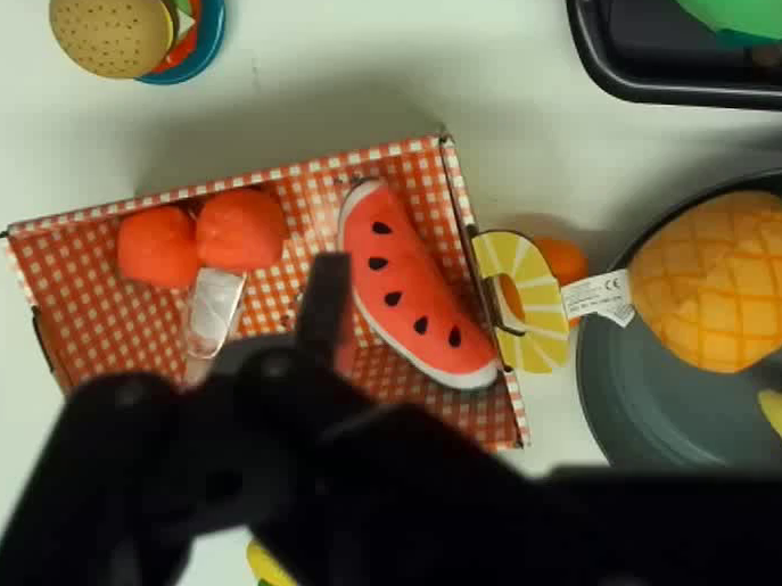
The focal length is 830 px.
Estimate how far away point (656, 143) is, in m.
0.480
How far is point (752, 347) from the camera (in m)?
0.414
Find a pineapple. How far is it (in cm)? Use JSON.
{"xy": [722, 263], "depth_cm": 41.0}
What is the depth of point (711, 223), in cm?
42.2
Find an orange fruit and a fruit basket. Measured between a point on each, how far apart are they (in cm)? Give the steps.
Orange fruit: pixel (156, 231), depth ≈ 51.2 cm
Fruit basket: pixel (105, 316), depth ≈ 52.0 cm
Offset in the image plane ≈ 6.4 cm
Depth offset = 52.0 − 51.2 = 0.8 cm
Total distance = √(offset in the image plane² + depth offset²) = √(6.4² + 0.8²) = 6.4 cm
